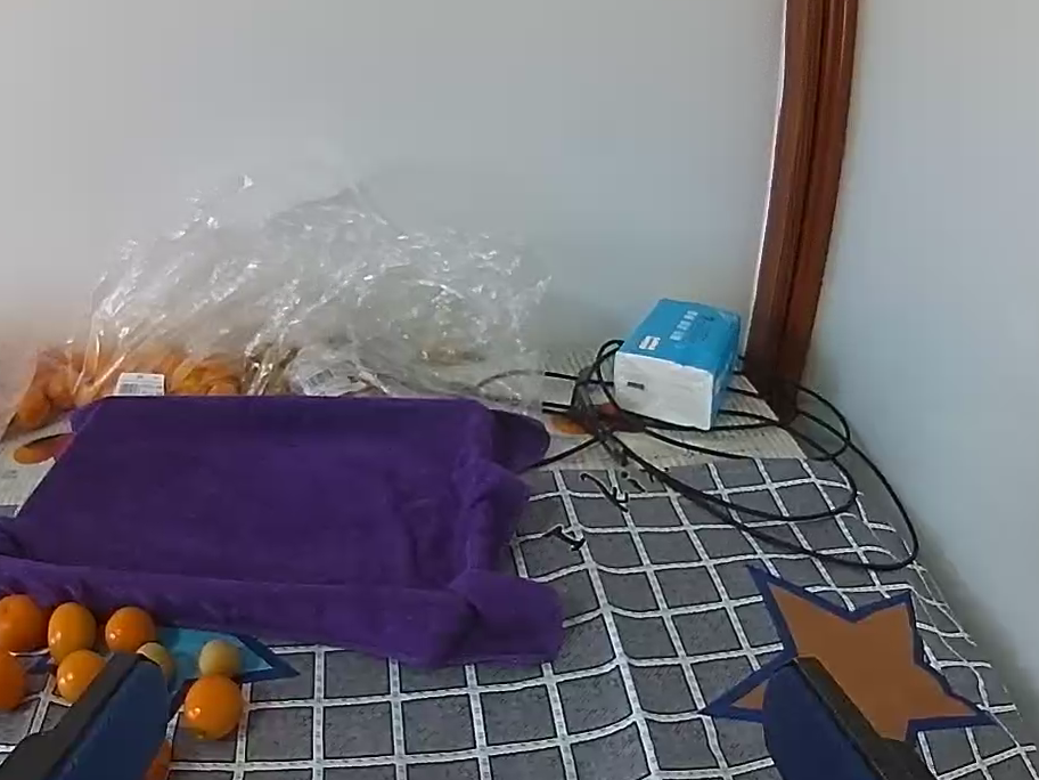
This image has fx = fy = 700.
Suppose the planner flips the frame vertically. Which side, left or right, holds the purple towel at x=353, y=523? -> left
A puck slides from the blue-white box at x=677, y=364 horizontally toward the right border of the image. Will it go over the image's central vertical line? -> no
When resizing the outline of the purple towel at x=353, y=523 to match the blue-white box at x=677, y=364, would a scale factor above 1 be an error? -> yes
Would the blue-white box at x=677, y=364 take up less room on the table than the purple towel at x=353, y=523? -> yes
